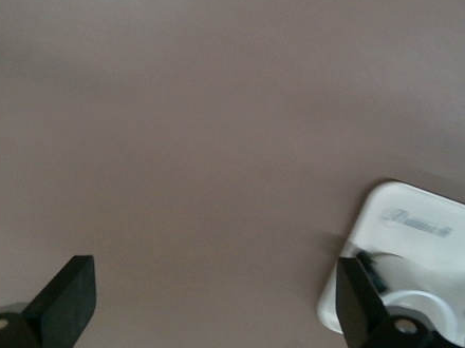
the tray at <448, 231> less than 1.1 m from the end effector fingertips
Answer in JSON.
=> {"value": true}
